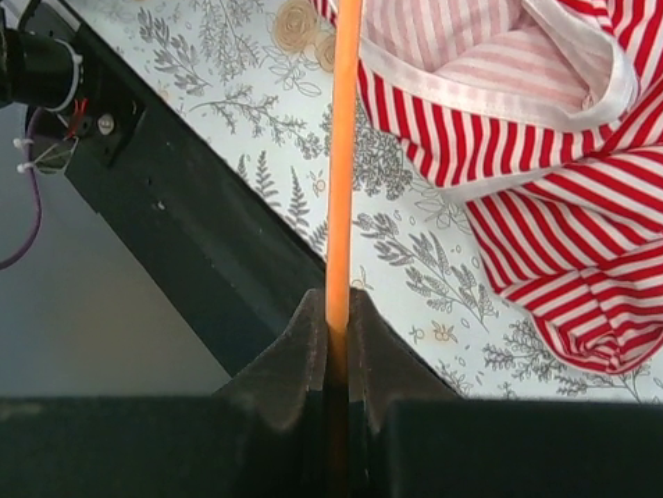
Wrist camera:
Point to an orange bar. If something is missing from the image, reply "not visible".
Answer:
(345, 99)
Please determine whether point (491, 327) is closer to the camera than point (502, 116).
Answer:
No
